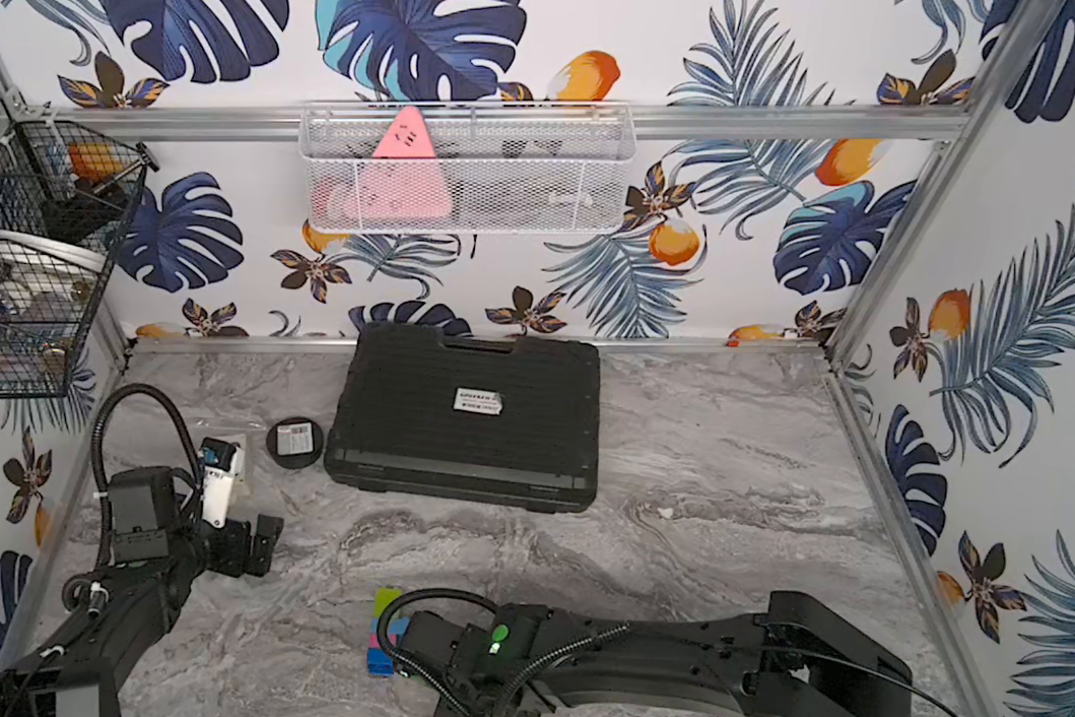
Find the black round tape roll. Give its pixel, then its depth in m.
(294, 443), 1.089 m
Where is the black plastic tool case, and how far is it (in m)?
(420, 409), 1.064 m
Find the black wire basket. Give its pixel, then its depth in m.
(4, 294), 0.844 m
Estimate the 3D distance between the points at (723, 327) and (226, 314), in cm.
83.0
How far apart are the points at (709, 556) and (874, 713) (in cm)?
52.8
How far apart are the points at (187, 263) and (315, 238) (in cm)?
20.8
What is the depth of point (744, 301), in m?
1.22
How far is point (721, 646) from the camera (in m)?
0.50
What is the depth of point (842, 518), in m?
1.04
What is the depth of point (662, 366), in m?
1.22
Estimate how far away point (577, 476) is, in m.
0.99
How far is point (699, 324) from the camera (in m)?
1.26
